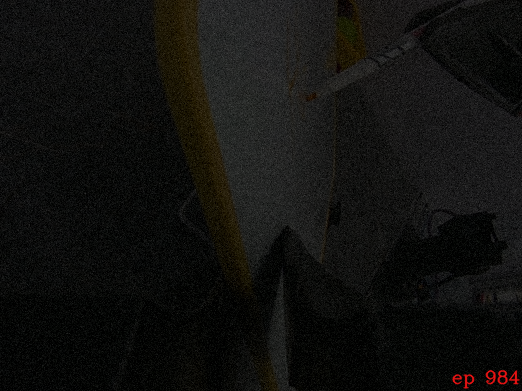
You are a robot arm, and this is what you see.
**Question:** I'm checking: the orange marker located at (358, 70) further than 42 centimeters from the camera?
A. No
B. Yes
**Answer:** A

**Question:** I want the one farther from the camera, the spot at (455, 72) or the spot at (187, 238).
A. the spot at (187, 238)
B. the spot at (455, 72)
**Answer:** A

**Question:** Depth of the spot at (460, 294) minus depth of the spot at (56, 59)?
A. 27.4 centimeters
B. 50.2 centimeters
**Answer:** B

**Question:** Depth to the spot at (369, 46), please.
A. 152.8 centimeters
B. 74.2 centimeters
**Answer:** B

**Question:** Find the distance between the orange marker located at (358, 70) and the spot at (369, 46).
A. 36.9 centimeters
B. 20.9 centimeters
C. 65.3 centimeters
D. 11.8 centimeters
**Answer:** C

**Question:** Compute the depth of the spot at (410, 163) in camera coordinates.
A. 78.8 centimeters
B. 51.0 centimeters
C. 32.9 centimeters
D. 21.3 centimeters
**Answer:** A

